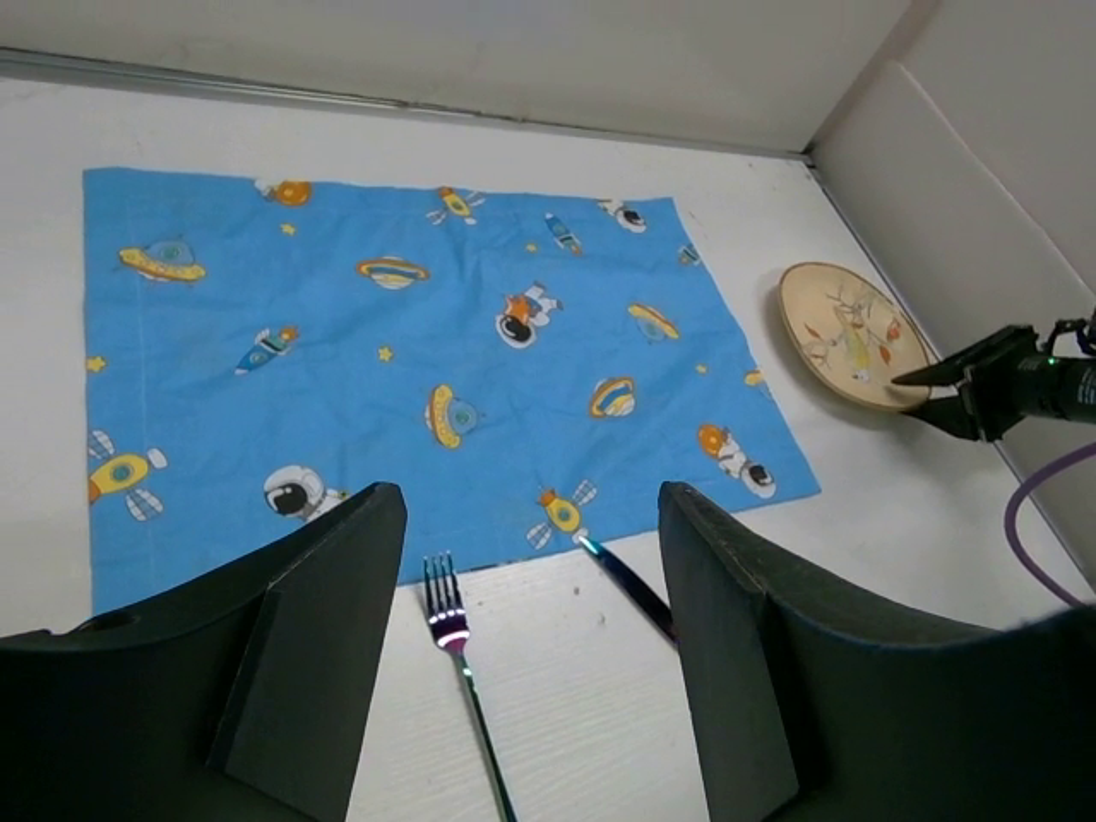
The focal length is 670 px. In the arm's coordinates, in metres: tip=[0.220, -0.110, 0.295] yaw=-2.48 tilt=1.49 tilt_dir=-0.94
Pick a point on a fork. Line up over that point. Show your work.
Fork: at (447, 617)
Going straight down, the gripper lands at: (361, 719)
Error right in the image ~ 0.044 m
Error up in the image ~ 0.062 m
Image right, in the arm's axes = (cos(yaw), sin(yaw)) = (cos(-2.48), sin(-2.48)) = (-0.789, -0.614)
Image up, in the arm's axes = (-sin(yaw), cos(yaw)) = (0.614, -0.789)
Move = error right * image right + error up * image up = 0.044 * (-0.789, -0.614) + 0.062 * (0.614, -0.789) = (0.003, -0.076) m
Target = tip + move = (0.220, -0.110) + (0.003, -0.076) = (0.223, -0.186) m
Distance to move = sqrt(0.003**2 + (-0.076)**2) = 0.076 m
Already lined up (within 0.02 m)? 0.076 >= 0.02, so no
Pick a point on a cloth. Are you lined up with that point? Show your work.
Cloth: at (523, 358)
Going straight down, the gripper lands at: (361, 719)
Error right in the image ~ 0.088 m
Error up in the image ~ 0.280 m
Image right, in the arm's axes = (cos(yaw), sin(yaw)) = (cos(-2.48), sin(-2.48)) = (-0.789, -0.614)
Image up, in the arm's axes = (-sin(yaw), cos(yaw)) = (0.614, -0.789)
Move = error right * image right + error up * image up = 0.088 * (-0.789, -0.614) + 0.280 * (0.614, -0.789) = (0.102, -0.275) m
Target = tip + move = (0.220, -0.110) + (0.102, -0.275) = (0.322, -0.385) m
Distance to move = sqrt(0.102**2 + (-0.275)**2) = 0.293 m
Lined up (within 0.02 m)? 0.293 >= 0.02, so no
